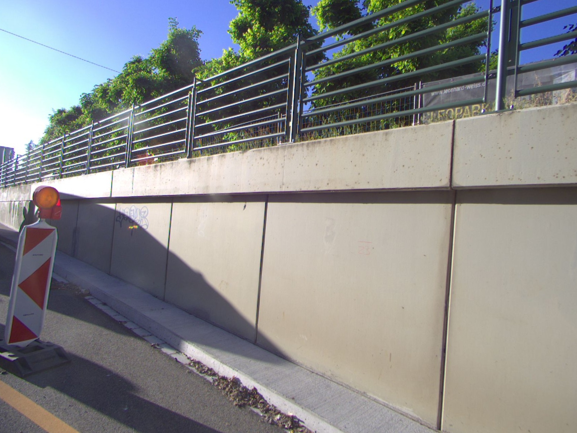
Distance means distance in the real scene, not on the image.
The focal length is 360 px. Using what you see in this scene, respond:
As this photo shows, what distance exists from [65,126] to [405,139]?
39400mm

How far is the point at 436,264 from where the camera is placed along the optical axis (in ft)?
9.06

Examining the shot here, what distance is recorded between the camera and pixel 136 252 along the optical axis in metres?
5.99

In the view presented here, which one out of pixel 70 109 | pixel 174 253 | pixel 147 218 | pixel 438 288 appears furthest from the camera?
pixel 70 109

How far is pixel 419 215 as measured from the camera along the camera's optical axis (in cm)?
288

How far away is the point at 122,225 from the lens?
6393mm

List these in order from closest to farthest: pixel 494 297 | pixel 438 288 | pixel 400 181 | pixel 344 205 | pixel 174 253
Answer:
pixel 494 297
pixel 438 288
pixel 400 181
pixel 344 205
pixel 174 253

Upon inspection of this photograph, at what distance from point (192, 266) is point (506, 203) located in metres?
3.77

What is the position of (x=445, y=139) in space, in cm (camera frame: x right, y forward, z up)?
(119, 272, 56)

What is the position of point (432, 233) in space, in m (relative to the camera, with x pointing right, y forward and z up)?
(1.14, 2.80, -0.13)

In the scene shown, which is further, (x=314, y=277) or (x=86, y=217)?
(x=86, y=217)

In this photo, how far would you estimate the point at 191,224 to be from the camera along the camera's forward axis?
4.95 metres

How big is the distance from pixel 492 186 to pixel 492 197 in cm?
13

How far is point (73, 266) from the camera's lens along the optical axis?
7101 millimetres

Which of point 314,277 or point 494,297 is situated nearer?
point 494,297

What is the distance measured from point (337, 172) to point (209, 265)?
7.26ft

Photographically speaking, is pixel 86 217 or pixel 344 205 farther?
pixel 86 217

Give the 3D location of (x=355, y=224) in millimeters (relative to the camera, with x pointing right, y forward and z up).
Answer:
(611, 3255, -74)

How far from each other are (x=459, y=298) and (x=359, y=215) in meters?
1.06

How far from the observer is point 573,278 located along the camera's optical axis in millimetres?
2228

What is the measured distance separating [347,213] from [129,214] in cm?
450

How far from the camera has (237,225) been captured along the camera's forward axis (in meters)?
4.32

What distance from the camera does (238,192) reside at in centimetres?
419
